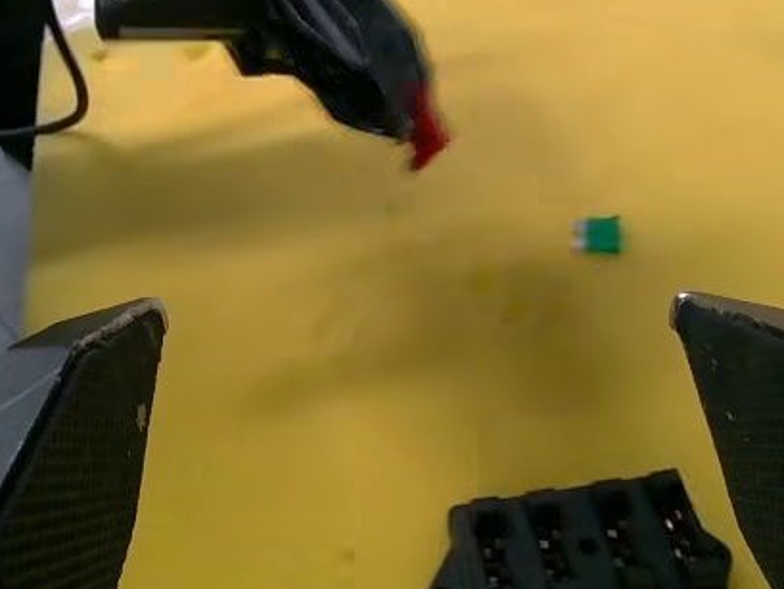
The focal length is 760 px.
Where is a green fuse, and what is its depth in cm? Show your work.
Position in the image: (595, 235)
Endpoints: (574, 235), (622, 235)
Apparent size = 622 - 574 = 48 px
Actual size: about 1.9 cm
Distance = focal length * actual size / apparent size = 760 * 1.9 / 48 = 30.1 cm
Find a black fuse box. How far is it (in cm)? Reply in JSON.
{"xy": [595, 586], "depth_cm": 18.6}
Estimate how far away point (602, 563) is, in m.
0.19
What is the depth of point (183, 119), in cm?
39.7
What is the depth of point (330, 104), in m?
0.24
